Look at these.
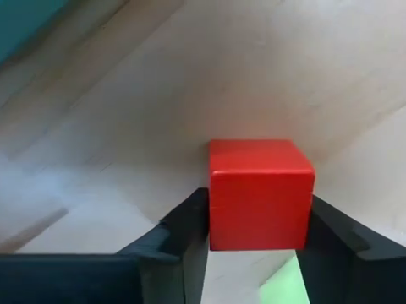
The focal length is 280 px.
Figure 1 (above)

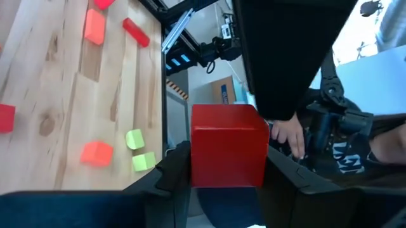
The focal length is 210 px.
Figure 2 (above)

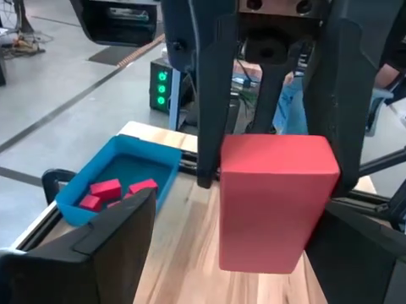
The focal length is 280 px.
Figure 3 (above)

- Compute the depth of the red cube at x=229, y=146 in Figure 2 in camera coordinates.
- 8 centimetres
